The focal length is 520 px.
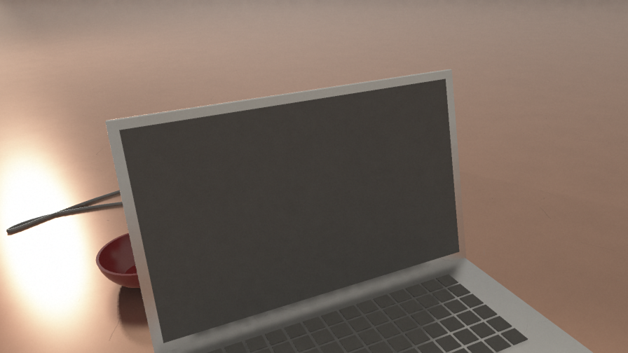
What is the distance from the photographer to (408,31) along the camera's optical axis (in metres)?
2.154

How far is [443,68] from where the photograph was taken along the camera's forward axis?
4.917ft

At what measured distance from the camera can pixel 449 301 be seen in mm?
509

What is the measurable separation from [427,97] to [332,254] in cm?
18.6

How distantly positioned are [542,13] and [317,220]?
8.037 feet

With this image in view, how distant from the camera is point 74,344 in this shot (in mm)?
490

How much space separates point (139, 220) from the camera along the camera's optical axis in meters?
0.435

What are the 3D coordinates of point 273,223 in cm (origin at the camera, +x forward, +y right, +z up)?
(48.3, -3.8, -4.3)

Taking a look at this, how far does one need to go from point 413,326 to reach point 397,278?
7.6cm

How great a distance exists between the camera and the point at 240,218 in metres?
0.469

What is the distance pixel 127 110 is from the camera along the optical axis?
1.223 m

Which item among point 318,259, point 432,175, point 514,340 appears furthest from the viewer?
point 432,175

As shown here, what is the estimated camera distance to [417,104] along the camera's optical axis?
52.7cm

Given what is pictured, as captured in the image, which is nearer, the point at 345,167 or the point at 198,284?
the point at 198,284

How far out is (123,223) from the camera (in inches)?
27.90

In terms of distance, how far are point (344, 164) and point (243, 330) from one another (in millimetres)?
183

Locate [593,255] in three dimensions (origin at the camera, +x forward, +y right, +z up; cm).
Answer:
(59.4, 32.0, -9.1)

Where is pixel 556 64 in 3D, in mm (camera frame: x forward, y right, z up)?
(1495, 698, 322)

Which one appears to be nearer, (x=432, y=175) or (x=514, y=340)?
(x=514, y=340)

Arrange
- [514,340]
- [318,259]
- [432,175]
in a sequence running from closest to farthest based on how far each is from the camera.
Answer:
[514,340], [318,259], [432,175]

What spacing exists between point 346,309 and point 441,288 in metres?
0.102

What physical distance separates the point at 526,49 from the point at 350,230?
145.6cm
